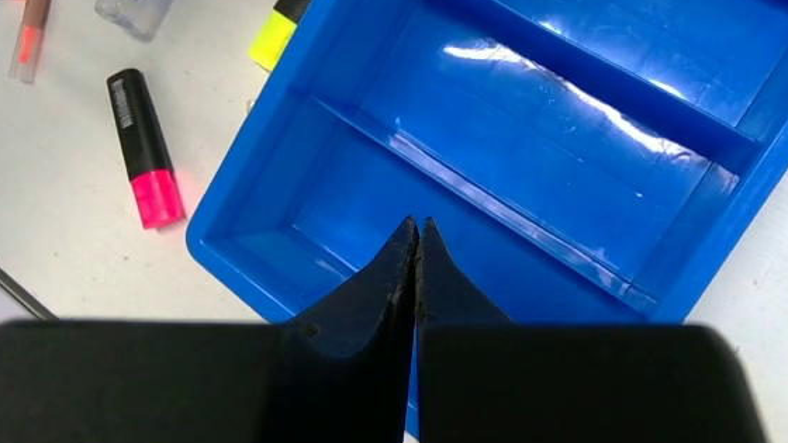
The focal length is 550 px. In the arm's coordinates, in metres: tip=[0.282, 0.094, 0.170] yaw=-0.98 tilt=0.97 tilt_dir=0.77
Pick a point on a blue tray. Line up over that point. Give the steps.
Blue tray: at (659, 18)
Going straight down, the gripper lands at: (486, 218)
Offset right in the image ≈ 0.082 m
Offset up in the image ≈ 0.102 m
Image right, in the arm's axes = (cos(yaw), sin(yaw)) = (cos(-0.98), sin(-0.98)) = (0.557, -0.830)
Image up, in the arm's axes = (-sin(yaw), cos(yaw)) = (0.830, 0.557)
Move = offset right × image right + offset up × image up = 0.082 × (0.557, -0.830) + 0.102 × (0.830, 0.557) = (0.130, -0.011) m
New position = tip + move = (0.282, 0.094) + (0.130, -0.011) = (0.412, 0.083) m
Length of the move = √(0.130² + (-0.011)²) = 0.130 m
Already lined up (within 0.02 m)? 0.130 ≥ 0.02, so no
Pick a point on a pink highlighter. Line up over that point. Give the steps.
Pink highlighter: at (149, 168)
Going straight down, the gripper lands at: (486, 218)
Offset right in the image ≈ -0.224 m
Offset up in the image ≈ 0.027 m
Image right, in the arm's axes = (cos(yaw), sin(yaw)) = (cos(-0.98), sin(-0.98)) = (0.557, -0.830)
Image up, in the arm's axes = (-sin(yaw), cos(yaw)) = (0.830, 0.557)
Move = offset right × image right + offset up × image up = -0.224 × (0.557, -0.830) + 0.027 × (0.830, 0.557) = (-0.102, 0.201) m
New position = tip + move = (0.282, 0.094) + (-0.102, 0.201) = (0.180, 0.295) m
Length of the move = √((-0.102)² + 0.201²) = 0.225 m
Already lined up (within 0.02 m)? 0.225 ≥ 0.02, so no
